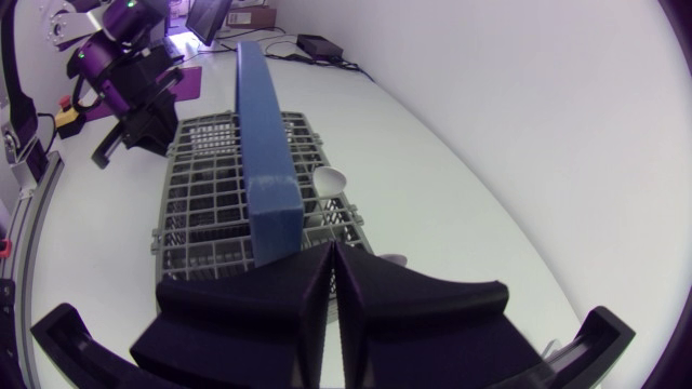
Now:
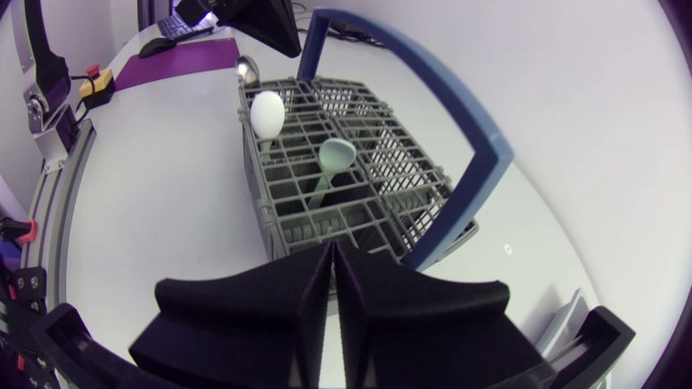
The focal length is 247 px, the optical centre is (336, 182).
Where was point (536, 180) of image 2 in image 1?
[517, 209]
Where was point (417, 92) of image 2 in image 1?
[383, 117]
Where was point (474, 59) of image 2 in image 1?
[446, 78]
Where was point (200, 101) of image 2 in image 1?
hidden
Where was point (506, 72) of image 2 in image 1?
[481, 89]
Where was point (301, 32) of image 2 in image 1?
[271, 59]
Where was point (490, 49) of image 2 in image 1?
[462, 64]
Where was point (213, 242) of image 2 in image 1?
[136, 277]
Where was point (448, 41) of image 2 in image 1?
[419, 60]
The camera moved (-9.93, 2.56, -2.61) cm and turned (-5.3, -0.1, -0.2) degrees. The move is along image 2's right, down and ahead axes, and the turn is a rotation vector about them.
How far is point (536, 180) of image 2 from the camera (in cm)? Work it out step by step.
Same point in image 1: (517, 209)
Lens distortion: too large to triangulate
Estimated depth ~ 46.2 cm
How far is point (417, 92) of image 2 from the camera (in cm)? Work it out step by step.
Same point in image 1: (383, 117)
Lens distortion: too large to triangulate
Estimated depth ~ 60.5 cm
